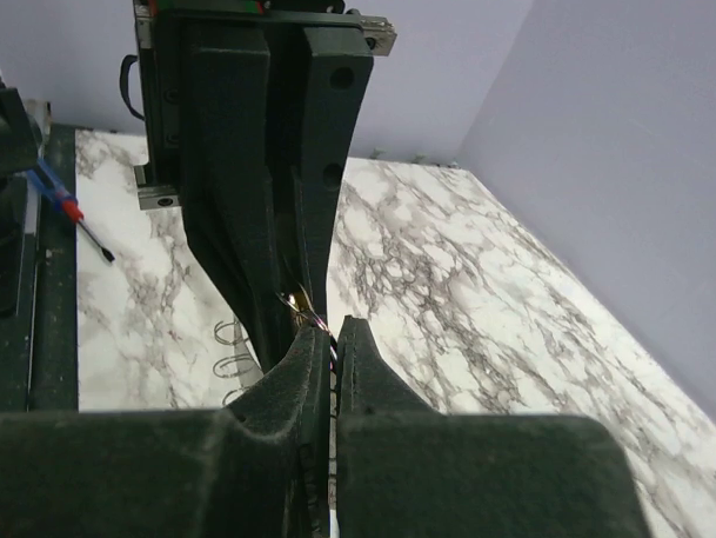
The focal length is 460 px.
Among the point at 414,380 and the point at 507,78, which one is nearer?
the point at 414,380

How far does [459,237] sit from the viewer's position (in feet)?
2.399

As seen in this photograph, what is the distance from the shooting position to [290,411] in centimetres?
7.6

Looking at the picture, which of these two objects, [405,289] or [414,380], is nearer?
[414,380]

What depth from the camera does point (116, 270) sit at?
1.487ft

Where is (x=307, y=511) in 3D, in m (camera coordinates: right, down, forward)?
(-0.007, 0.033, 0.063)

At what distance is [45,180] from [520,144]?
2.462 feet

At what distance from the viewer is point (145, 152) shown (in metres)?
0.621

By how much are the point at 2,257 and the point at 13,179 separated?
10.5 cm

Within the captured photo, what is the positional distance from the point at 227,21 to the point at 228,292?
0.100 m

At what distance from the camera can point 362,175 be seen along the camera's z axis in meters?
0.778

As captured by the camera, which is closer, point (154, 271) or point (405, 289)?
point (154, 271)

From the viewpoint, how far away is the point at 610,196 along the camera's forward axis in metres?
0.714

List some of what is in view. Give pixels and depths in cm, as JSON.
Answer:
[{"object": "key", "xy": [290, 300], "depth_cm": 16.3}]

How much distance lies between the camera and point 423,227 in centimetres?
71.6

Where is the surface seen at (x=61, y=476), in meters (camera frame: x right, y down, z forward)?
(-0.020, 0.014, 0.030)

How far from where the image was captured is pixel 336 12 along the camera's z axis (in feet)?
0.481

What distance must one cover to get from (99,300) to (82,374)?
0.264ft
